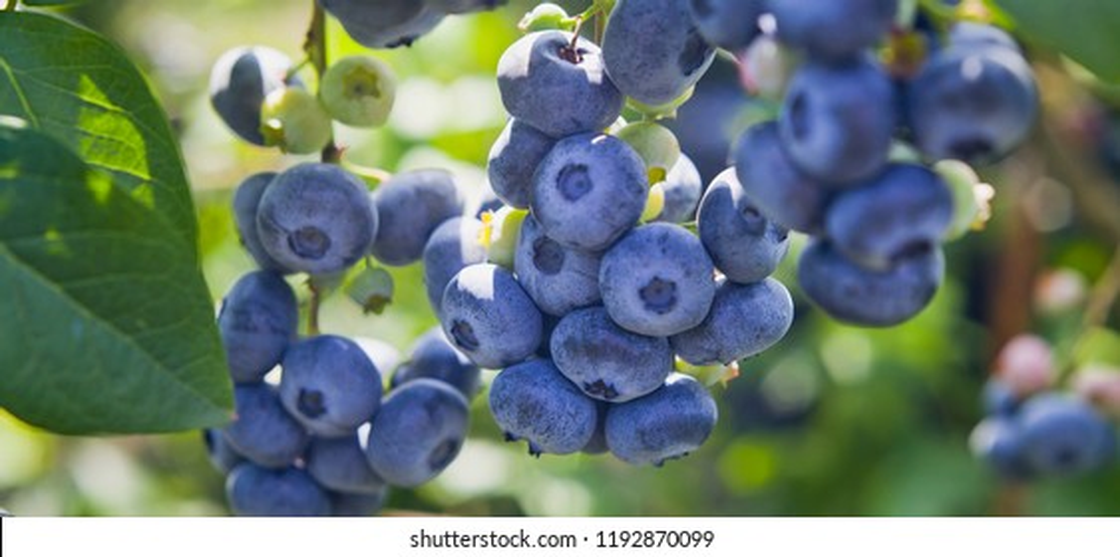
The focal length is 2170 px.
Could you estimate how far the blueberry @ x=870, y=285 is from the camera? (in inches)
10.1 inches
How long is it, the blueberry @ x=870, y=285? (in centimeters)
1.7 centimeters
